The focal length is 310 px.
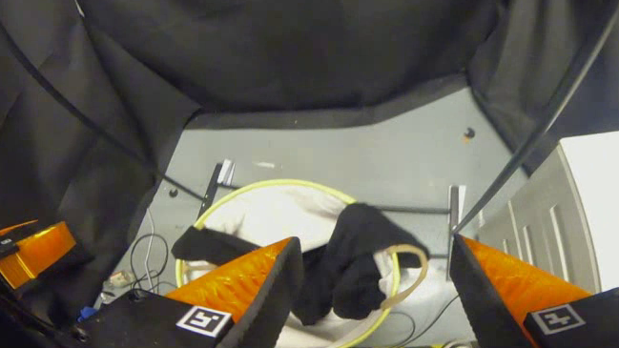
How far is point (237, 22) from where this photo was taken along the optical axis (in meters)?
0.783

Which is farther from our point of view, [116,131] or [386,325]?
[116,131]

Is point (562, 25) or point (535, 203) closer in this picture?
point (535, 203)

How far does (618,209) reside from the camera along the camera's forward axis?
0.259 meters

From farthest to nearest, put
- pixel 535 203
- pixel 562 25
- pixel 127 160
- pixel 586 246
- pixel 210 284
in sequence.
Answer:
pixel 127 160, pixel 562 25, pixel 535 203, pixel 586 246, pixel 210 284

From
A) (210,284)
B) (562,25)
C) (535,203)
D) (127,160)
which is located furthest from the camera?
(127,160)

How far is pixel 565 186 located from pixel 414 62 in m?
0.777

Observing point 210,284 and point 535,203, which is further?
point 535,203

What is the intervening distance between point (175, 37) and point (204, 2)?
6.99 inches

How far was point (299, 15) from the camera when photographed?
763 mm

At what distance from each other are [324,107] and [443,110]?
0.470 metres

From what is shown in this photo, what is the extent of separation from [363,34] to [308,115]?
0.436m

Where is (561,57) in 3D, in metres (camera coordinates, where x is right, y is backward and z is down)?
(0.746, -0.621, -0.368)

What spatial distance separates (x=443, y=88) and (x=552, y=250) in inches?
37.09

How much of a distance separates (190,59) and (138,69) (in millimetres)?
198

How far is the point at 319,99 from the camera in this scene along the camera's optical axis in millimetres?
1099

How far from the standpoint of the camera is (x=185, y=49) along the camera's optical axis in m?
0.869

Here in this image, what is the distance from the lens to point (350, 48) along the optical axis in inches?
34.36

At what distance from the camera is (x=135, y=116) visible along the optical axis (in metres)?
0.923

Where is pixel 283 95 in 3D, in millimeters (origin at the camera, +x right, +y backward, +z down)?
(-100, -1079, -316)

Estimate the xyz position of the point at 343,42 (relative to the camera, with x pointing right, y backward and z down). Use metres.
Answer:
(0.094, -0.851, -0.453)

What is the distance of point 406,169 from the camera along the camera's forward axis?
1.018 metres

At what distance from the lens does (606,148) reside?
309 mm
